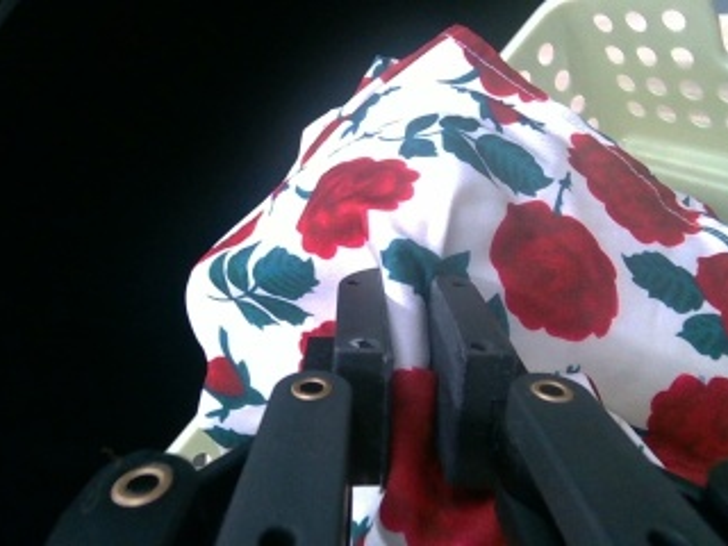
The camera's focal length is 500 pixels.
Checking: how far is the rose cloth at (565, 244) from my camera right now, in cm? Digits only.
12.2

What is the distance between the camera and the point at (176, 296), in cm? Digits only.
89.4

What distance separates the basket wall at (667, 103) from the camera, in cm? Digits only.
21.0

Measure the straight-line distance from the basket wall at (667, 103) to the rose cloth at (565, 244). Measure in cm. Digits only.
13.4

